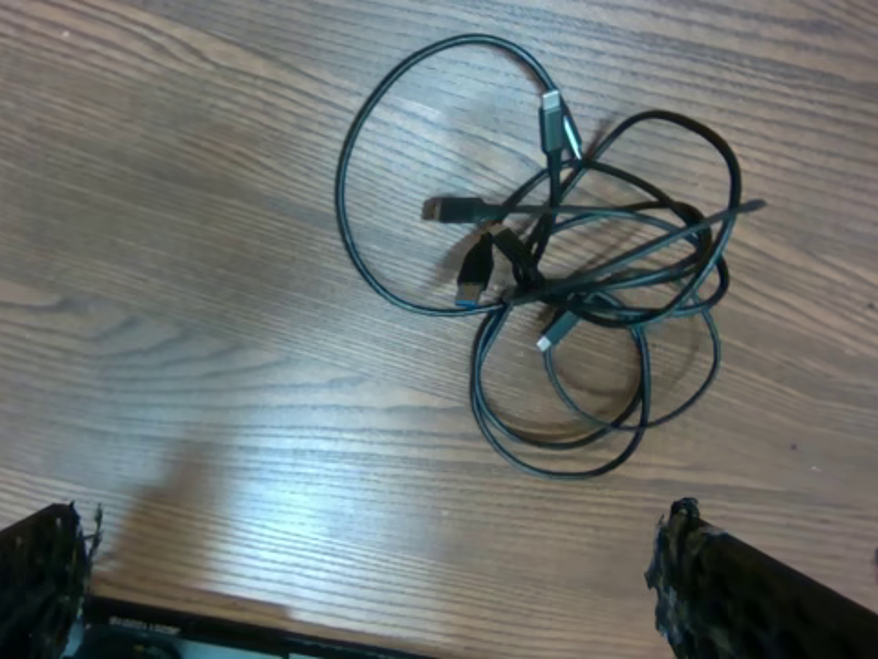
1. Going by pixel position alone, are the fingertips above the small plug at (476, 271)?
No.
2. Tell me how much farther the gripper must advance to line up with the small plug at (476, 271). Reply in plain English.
Estimated 24.4 cm.
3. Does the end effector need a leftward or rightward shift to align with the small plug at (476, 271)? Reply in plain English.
The small plug at (476, 271)? right.
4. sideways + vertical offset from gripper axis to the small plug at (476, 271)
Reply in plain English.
Shift 5.5 cm right and 4.6 cm down.
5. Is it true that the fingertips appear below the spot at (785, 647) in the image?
No.
